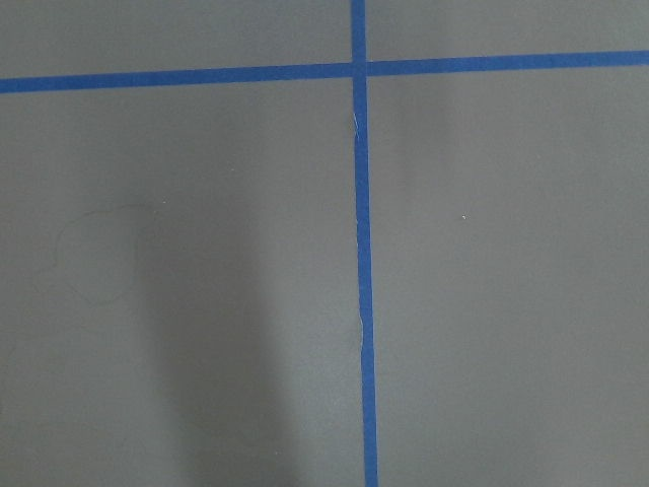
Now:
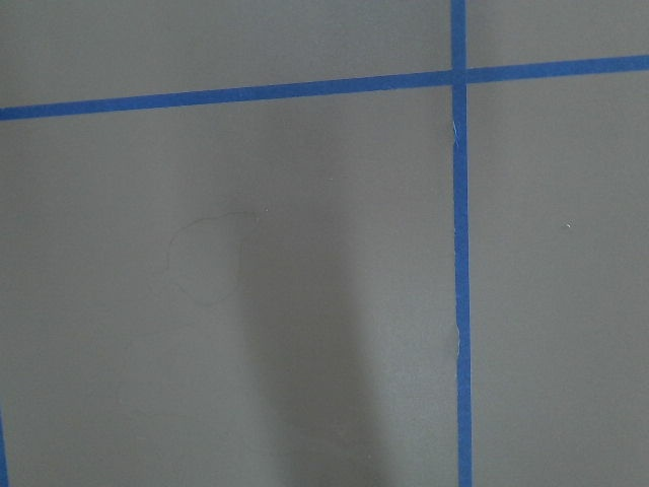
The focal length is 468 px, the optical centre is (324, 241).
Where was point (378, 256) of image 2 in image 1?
[282, 249]
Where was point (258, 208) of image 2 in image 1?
[155, 200]
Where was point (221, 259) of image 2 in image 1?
[116, 254]
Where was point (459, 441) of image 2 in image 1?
[365, 432]
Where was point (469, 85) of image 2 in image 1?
[369, 78]
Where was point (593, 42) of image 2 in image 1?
[485, 40]
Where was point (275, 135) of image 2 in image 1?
[172, 123]
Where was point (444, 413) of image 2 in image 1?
[350, 404]
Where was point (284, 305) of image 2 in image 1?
[185, 302]
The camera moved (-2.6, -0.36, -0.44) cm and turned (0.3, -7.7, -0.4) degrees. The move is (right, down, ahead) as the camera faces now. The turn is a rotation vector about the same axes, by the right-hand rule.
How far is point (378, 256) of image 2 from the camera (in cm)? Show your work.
Same point in image 1: (282, 249)
Lens distortion: small
With the camera's turn undone = (282, 249) rotated by (-0.3, 7.7, 0.4) degrees = (345, 251)
Disparity in x = 345 − 378 = -33 px
Pixels from centre = 345 − 324 = 21 px
Depth = (focal length × move right − pixels from centre × move ahead) ÷ disparity = (468 × (-2.6) − 21 × (-0.44)) ÷ (-33) = (-1216.8 − (-9.24)) ÷ (-33) = -1207.56 ÷ (-33) = 36.6 cm
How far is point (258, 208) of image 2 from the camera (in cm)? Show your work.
Same point in image 1: (155, 200)
Lens distortion: small
With the camera's turn undone = (155, 200) rotated by (-0.3, 7.7, 0.4) degrees = (224, 203)
Disparity in x = 224 − 258 = -34 px
Pixels from centre = 224 − 324 = -100 px
Depth = (focal length × move right − pixels from centre × move ahead) ÷ disparity = (468 × (-2.6) − (-100) × (-0.44)) ÷ (-34) = (-1216.8 − 44) ÷ (-34) = -1260.8 ÷ (-34) = 37.1 cm
